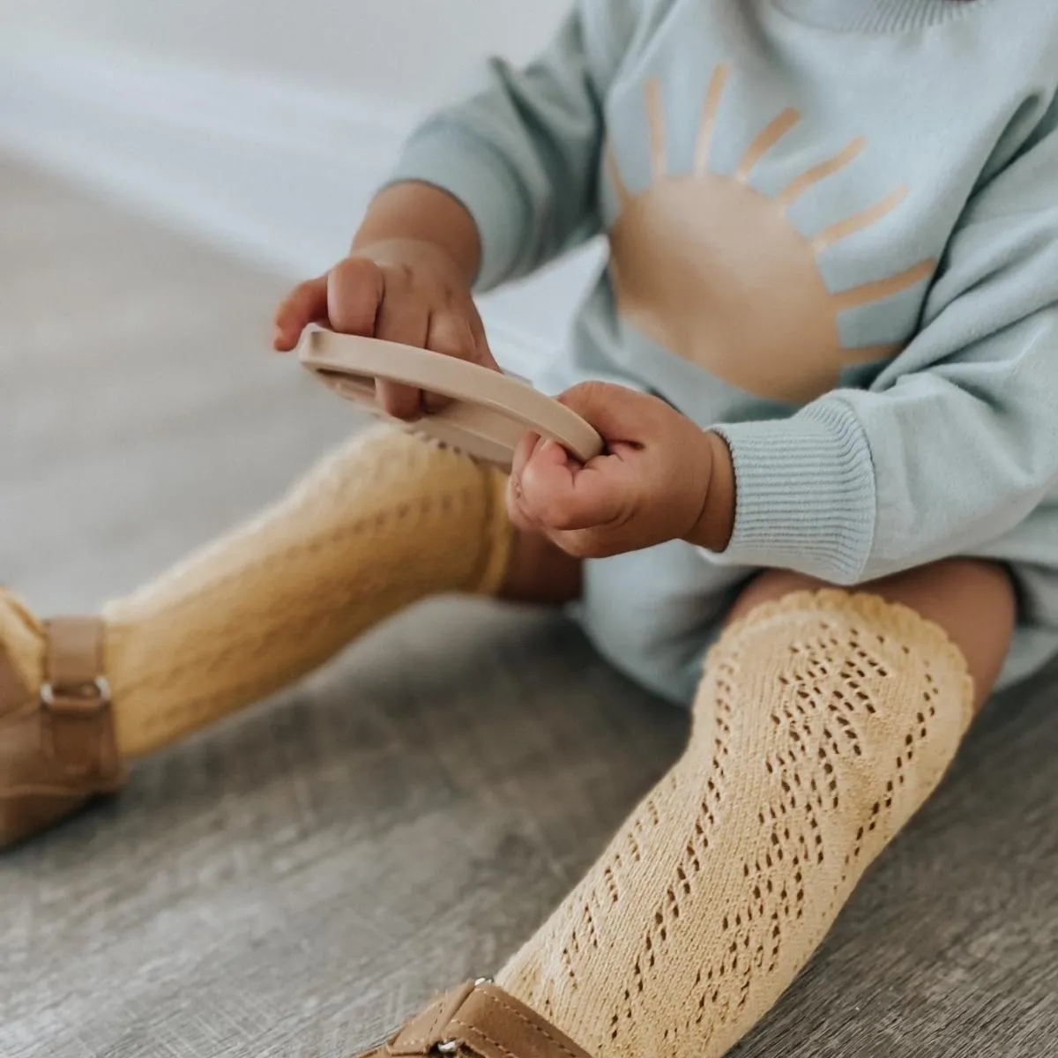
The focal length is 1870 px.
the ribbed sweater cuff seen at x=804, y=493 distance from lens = 58.4 centimeters.
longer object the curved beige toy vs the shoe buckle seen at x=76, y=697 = The curved beige toy.
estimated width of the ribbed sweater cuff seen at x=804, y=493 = 5.0 centimeters.
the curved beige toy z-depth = 53.4 centimeters.
